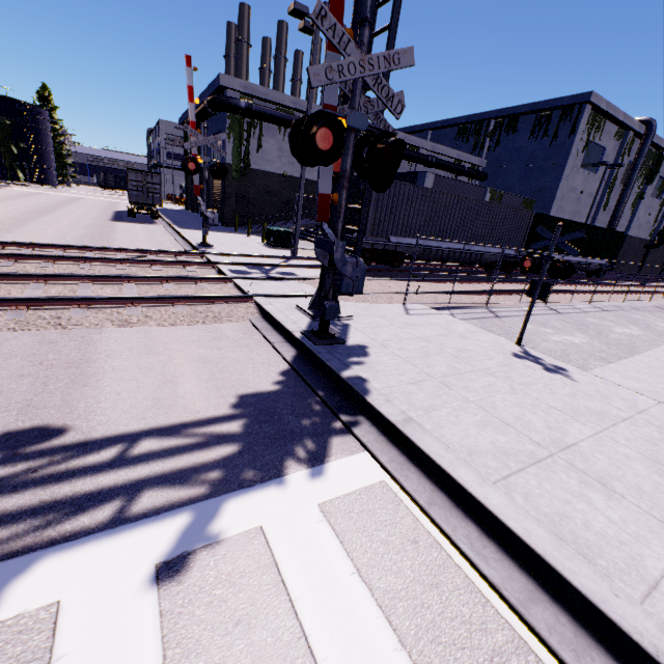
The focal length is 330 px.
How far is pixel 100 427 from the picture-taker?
3.82 meters

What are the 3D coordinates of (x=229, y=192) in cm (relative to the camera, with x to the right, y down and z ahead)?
(-846, -1155, 2747)

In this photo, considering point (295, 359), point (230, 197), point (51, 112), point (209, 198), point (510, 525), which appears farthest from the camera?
point (51, 112)

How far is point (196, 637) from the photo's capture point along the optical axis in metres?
2.15

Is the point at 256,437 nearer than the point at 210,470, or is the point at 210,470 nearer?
the point at 210,470

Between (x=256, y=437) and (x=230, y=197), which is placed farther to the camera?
(x=230, y=197)

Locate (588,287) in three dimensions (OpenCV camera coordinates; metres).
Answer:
(17.05, -2.93, 22.05)

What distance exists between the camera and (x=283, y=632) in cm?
223

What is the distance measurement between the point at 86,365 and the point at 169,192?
260ft

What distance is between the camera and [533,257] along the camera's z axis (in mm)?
7586

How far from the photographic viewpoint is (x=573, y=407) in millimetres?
5371

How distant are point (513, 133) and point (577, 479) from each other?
44483 millimetres

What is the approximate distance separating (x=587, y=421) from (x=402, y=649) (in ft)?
14.5

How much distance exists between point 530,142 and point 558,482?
42992 mm

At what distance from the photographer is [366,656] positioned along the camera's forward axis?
7.14 feet

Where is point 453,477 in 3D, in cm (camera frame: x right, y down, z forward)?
(127, 152, 346)

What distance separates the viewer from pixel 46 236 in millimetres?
14523

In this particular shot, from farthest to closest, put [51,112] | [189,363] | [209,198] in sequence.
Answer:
[51,112], [209,198], [189,363]

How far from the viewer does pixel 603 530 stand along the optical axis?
10.1 ft

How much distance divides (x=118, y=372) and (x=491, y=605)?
526 cm

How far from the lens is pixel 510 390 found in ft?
18.5

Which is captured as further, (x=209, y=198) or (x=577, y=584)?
(x=209, y=198)

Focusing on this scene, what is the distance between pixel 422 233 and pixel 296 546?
16.2 meters
